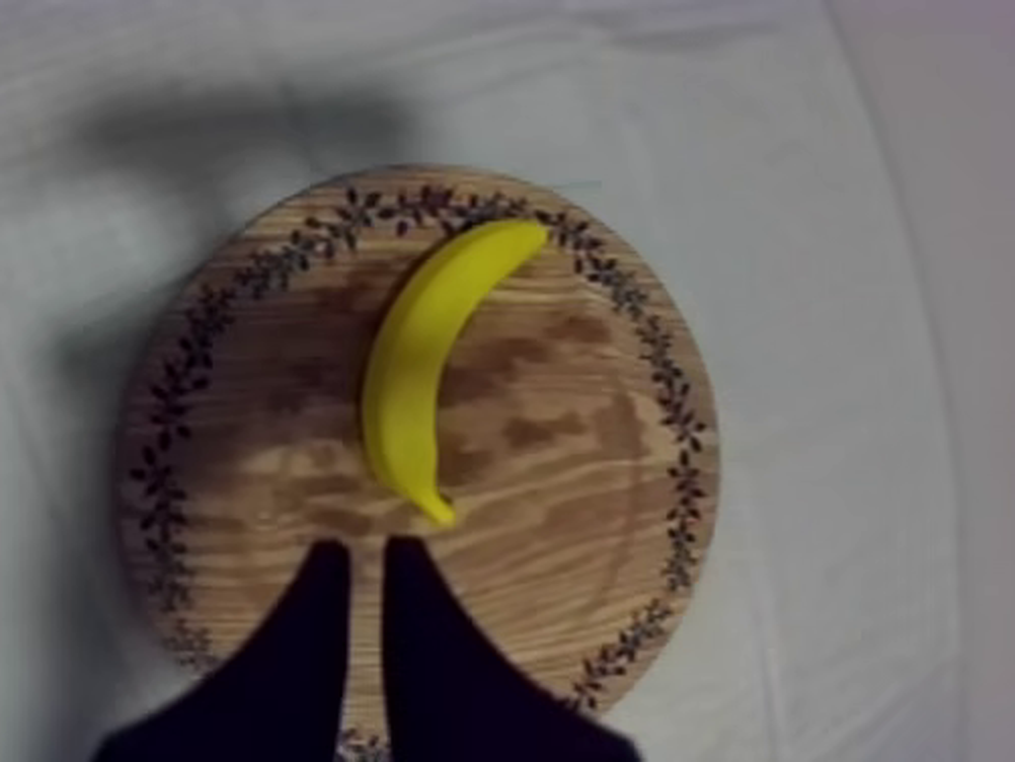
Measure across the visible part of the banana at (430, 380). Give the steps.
True size ~ 12.5 cm
Edge pixels: (394, 490), (481, 226)
Size in pixels = sqrt((481 - 394)**2 + (490 - 226)**2) = 278 px
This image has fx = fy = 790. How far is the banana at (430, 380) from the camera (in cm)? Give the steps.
Distance = focal length * true size / size in pixels = 790 * 12.5 / 278 = 35.5 cm
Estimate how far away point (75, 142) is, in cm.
33.8
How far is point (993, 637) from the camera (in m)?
0.488
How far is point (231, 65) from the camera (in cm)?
35.4
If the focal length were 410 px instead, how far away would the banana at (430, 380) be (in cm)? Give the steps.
Distance = focal length * true size / size in pixels = 410 * 12.5 / 278 = 18.4 cm
